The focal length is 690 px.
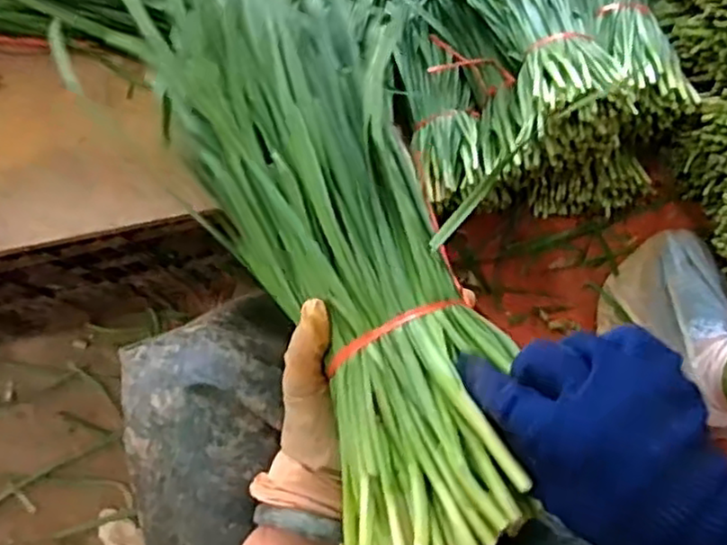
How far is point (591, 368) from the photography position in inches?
11.15

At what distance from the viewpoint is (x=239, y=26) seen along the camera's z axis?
0.419 m

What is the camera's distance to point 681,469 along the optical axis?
259 millimetres

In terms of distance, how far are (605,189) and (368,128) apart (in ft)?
1.584

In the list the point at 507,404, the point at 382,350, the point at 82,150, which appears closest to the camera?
the point at 507,404

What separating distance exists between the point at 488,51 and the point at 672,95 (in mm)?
222

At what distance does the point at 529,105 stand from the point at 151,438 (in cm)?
49.6

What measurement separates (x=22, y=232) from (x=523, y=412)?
1.655 feet

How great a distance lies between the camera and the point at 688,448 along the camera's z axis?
0.263 meters

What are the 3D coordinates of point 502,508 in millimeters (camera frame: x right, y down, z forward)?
(62, 105, 297)

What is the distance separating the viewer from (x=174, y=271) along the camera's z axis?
0.839 m

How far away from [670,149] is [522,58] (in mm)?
244

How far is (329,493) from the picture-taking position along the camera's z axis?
381 mm

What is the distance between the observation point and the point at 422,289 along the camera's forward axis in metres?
0.364

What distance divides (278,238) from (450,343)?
0.122m

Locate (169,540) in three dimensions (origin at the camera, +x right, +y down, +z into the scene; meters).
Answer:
(-0.112, 0.159, 0.424)

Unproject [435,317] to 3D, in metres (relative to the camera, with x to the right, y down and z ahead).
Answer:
(0.039, 0.023, 0.356)

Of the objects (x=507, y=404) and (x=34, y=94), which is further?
(x=34, y=94)

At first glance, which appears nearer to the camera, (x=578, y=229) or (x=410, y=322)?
(x=410, y=322)

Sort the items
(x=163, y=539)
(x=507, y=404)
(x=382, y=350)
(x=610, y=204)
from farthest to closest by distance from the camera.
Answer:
(x=610, y=204) > (x=163, y=539) > (x=382, y=350) > (x=507, y=404)

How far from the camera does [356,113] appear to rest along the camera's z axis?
407 millimetres

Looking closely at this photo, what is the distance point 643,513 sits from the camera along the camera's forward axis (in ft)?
0.847

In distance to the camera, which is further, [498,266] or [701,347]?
[498,266]
